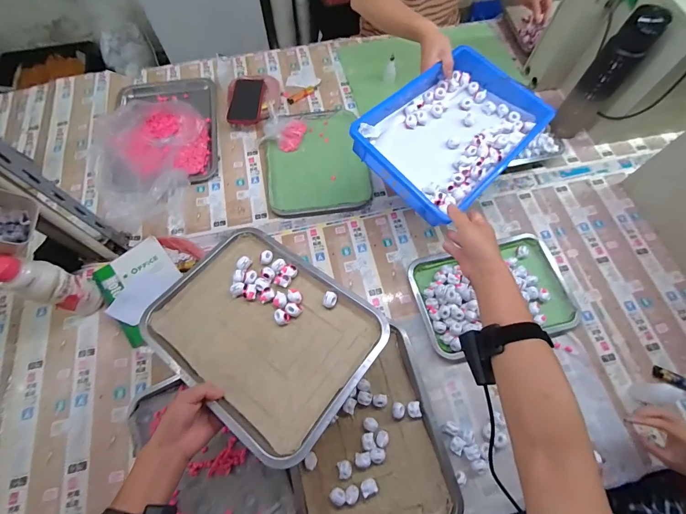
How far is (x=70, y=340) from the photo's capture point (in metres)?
0.64

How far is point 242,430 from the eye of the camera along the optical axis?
45.3 cm

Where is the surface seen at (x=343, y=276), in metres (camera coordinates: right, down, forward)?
(0.001, 0.041, 0.698)

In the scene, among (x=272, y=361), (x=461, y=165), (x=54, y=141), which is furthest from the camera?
(x=54, y=141)

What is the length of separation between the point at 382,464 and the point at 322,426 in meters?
0.20

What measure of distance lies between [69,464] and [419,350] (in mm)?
636

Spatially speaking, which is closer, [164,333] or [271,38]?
[164,333]

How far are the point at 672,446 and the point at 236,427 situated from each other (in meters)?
0.66

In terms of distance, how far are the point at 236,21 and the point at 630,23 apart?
1.66 metres

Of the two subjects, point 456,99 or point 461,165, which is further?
point 456,99

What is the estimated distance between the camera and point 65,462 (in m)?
0.55

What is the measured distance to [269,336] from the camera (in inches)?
20.75

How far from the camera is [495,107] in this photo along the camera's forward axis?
2.285 ft

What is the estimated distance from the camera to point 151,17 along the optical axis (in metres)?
1.55

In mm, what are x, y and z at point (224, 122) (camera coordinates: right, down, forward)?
(-313, -354, 862)

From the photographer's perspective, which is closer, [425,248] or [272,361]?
[272,361]

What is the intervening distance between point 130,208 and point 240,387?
1.566ft

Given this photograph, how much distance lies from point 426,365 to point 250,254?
0.39 metres

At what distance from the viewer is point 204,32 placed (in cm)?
164.3

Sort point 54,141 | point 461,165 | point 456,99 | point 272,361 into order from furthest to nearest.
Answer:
point 54,141 > point 456,99 > point 461,165 > point 272,361

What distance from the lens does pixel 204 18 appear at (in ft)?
5.23

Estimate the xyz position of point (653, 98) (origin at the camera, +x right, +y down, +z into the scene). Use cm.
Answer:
(64.8, -33.0, 68.2)

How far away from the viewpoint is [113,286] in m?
0.65
